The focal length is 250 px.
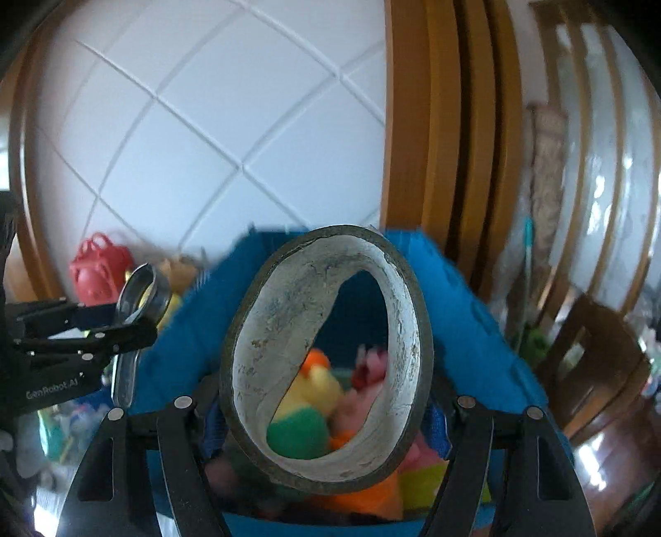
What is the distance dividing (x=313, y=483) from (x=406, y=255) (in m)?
0.57

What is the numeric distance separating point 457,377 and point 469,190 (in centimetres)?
59.7

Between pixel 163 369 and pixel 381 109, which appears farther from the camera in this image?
pixel 381 109

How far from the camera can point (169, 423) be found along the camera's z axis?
60 millimetres

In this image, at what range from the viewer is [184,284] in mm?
700

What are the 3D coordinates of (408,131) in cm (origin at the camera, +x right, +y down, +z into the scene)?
(23.2, -41.7, 59.3)

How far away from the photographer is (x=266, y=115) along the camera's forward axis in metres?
0.62

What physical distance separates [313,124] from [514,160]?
2.205 ft

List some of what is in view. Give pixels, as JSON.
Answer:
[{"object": "dark wooden chair", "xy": [599, 355]}]

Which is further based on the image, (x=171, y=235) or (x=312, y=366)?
(x=171, y=235)

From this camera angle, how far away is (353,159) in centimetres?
72.3

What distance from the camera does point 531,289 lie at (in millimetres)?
830

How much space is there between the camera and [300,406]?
23.2 cm

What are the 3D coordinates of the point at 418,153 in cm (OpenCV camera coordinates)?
(26.5, -36.4, 62.7)

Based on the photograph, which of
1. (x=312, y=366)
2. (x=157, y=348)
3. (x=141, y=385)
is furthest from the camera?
(x=312, y=366)

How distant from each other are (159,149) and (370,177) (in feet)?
2.30

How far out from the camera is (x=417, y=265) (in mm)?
528

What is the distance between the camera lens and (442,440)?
0.212ft
